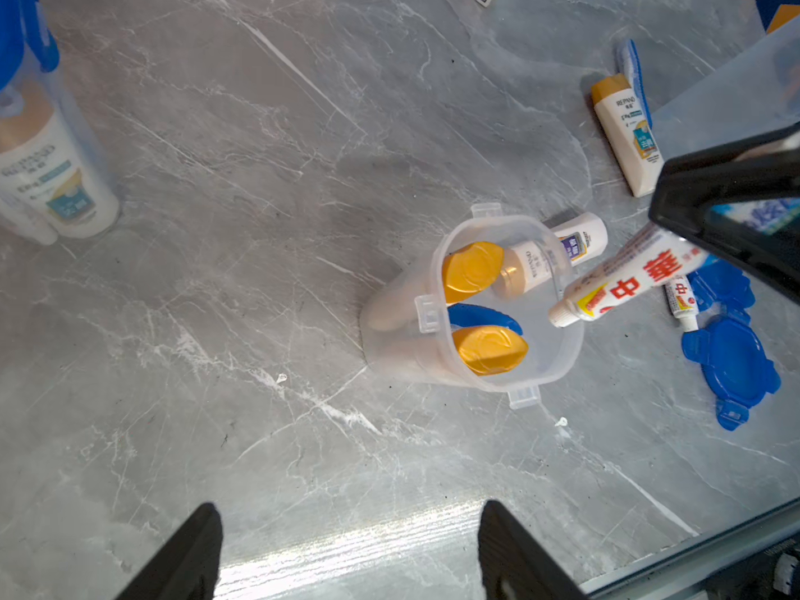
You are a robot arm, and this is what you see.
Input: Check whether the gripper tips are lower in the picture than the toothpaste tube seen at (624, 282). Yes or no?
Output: yes
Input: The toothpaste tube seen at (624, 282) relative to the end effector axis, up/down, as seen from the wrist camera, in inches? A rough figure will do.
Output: 1 inch up
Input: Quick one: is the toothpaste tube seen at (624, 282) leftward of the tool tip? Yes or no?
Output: no
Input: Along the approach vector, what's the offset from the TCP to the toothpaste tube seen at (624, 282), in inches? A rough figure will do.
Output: 3 inches
